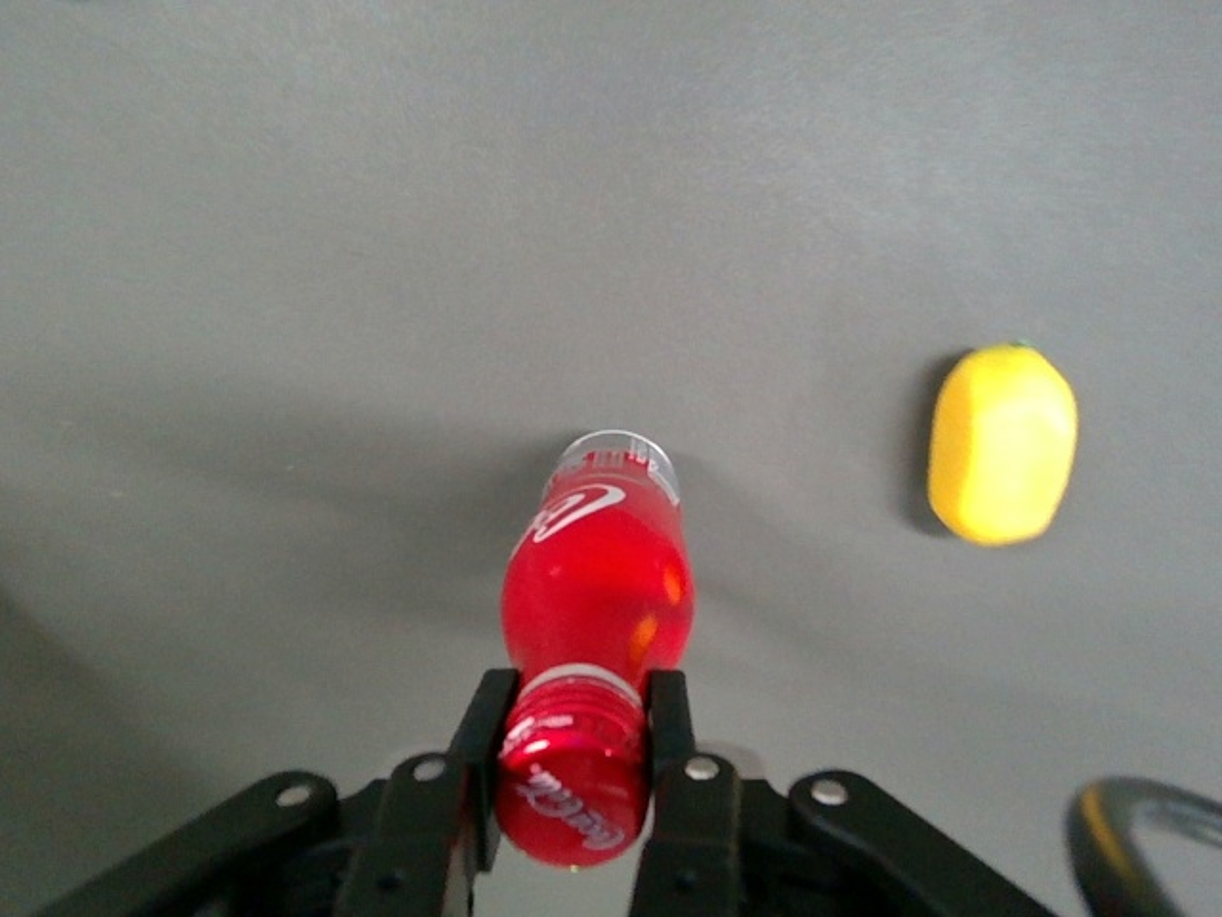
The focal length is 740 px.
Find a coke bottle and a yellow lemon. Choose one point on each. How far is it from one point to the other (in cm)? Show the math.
Coke bottle: at (589, 595), depth ≈ 16.6 cm
Yellow lemon: at (1001, 442), depth ≈ 28.4 cm
Difference in the image plane ≈ 15.9 cm
Depth difference = 28.4 − 16.6 = 11.8 cm
Straight-line distance = √(difference in the image plane² + depth difference²) = √(15.9² + 11.8²) = 19.8 cm
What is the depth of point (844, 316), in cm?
31.6
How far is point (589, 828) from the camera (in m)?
0.119
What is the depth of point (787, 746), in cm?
36.6
